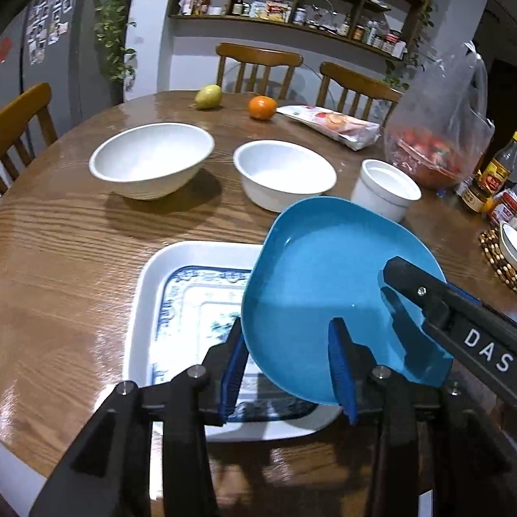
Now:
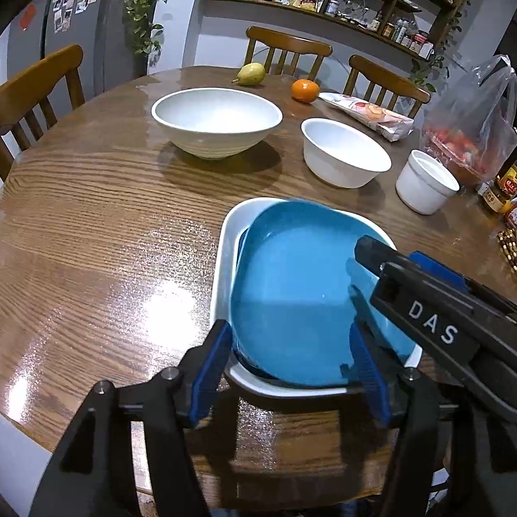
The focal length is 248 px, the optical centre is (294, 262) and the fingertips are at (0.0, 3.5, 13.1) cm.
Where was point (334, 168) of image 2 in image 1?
[267, 195]
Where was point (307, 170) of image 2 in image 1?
[247, 199]
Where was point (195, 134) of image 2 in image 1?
[123, 183]
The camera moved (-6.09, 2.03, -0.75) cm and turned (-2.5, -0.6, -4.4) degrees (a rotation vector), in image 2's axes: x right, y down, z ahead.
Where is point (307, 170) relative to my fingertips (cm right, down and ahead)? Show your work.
Match in image 1: (247, 199)
Lens distortion: small
Corrected for the turn = (247, 199) rotated by (2.5, 0.6, 4.4) degrees = (255, 184)
Parallax in x = 255 − 307 = -52 px
Pixels from centre = 255 − 294 = -39 px
Depth = (focal length × move right − pixels from centre × move ahead) ÷ parallax = (248 × (-6.09) − (-39) × (-0.75)) ÷ (-52) = (-1510.32 − 29.25) ÷ (-52) = -1539.57 ÷ (-52) = 29.6 cm
Right of the camera ≈ 1.7 cm
Down from the camera ≈ -11.5 cm
Offset = (right, down, depth) − fingertips = (1.7, -11.5, 29.6) − (0.0, 3.5, 13.1) = (1.7, -15.0, 16.5) cm
Between the fingers? no
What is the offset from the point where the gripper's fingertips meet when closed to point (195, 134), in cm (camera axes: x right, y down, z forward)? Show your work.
Match in image 1: (123, 183)
Lens distortion: too large to triangulate
Depth ≈ 17.8 cm
Right of the camera ≈ -8.4 cm
Down from the camera ≈ -10.8 cm
Offset = (right, down, depth) − fingertips = (-8.4, -10.8, 17.8) − (0.0, 3.5, 13.1) = (-8.4, -14.3, 4.7) cm
Between the fingers? no
